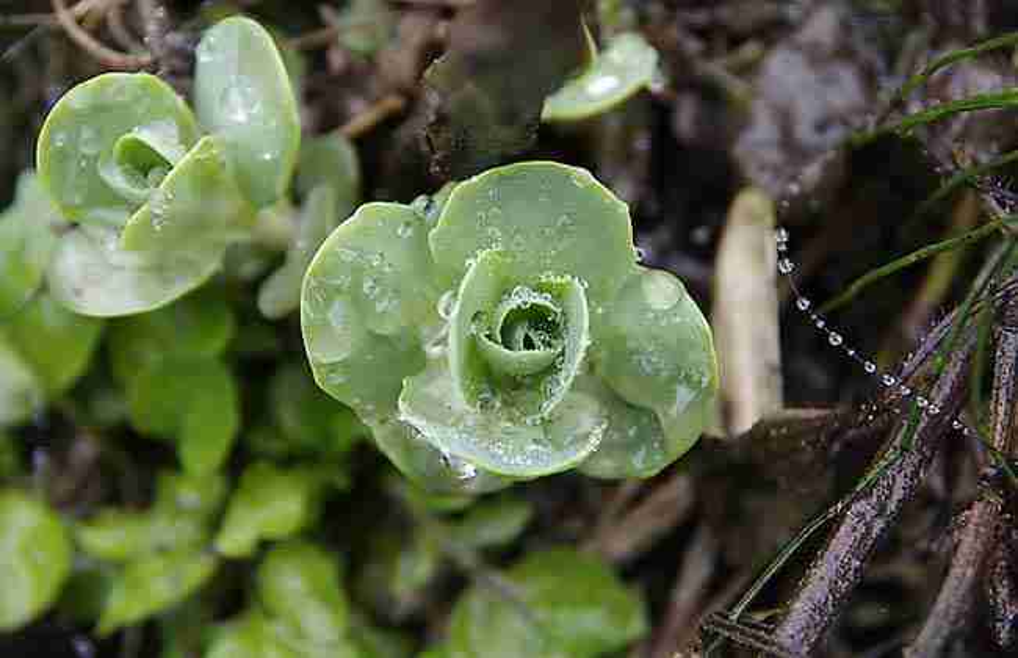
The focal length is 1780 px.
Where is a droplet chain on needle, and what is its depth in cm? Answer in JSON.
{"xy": [841, 342], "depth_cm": 19.1}
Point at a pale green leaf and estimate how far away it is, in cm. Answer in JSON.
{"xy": [368, 306], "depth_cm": 18.3}
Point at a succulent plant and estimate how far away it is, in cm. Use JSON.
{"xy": [508, 334], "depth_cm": 17.9}
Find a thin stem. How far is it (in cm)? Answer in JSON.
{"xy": [915, 260], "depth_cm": 18.3}
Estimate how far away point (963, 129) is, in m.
0.216
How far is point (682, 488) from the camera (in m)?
0.231
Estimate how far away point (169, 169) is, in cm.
19.5
